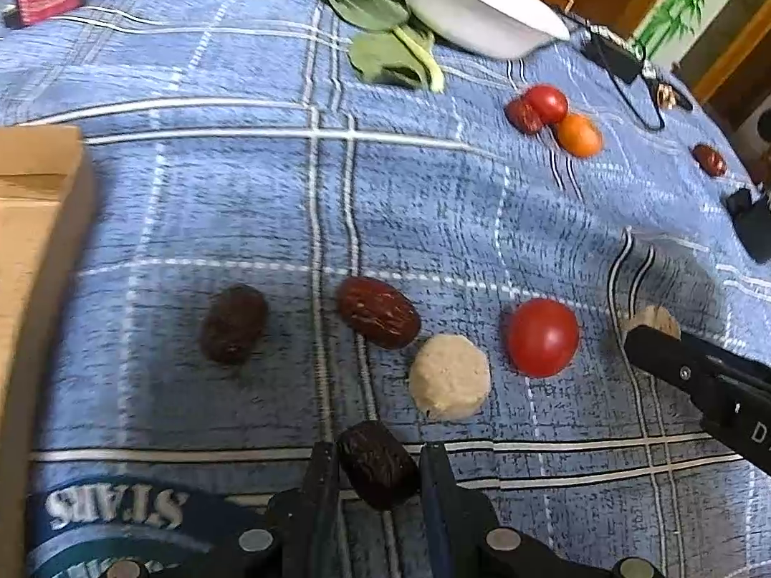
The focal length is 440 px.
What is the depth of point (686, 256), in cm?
20.7
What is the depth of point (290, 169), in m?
0.178
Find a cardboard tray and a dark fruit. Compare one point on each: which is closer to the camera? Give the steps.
Cardboard tray: pixel (24, 205), depth ≈ 13.8 cm
Dark fruit: pixel (382, 473), depth ≈ 11.4 cm
Depths: 11.4 < 13.8
Answer: dark fruit
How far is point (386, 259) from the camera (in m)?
0.175
